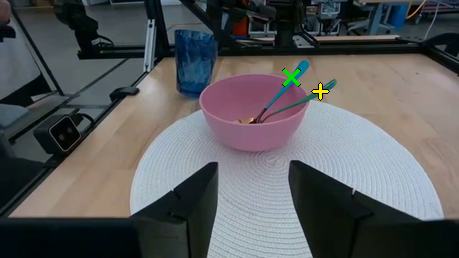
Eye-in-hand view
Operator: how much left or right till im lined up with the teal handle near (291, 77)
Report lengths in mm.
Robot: Right: 81 mm.
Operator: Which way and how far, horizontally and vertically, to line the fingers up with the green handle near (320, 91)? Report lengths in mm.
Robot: Right: 101 mm; up: 0 mm.
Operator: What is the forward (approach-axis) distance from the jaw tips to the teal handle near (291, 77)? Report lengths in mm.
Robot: 259 mm.
